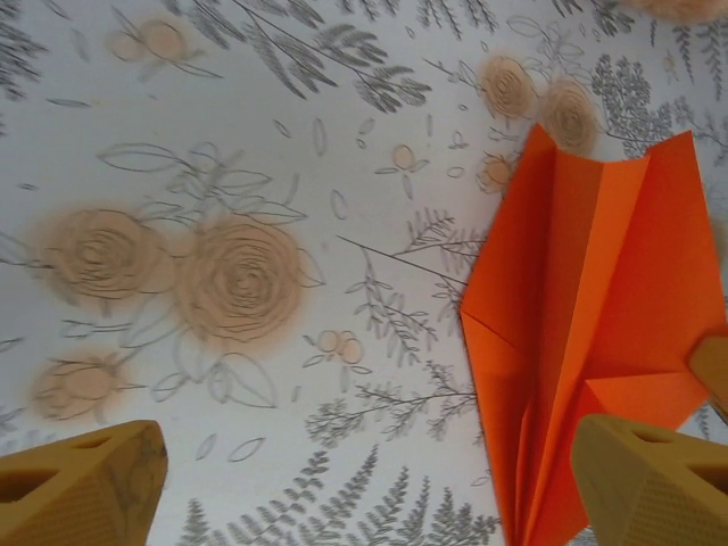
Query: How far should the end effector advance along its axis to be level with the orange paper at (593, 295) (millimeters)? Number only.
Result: 88
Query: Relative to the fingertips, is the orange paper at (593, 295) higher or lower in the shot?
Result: higher
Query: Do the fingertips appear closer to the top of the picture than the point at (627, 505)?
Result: yes
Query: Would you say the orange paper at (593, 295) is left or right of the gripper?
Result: right
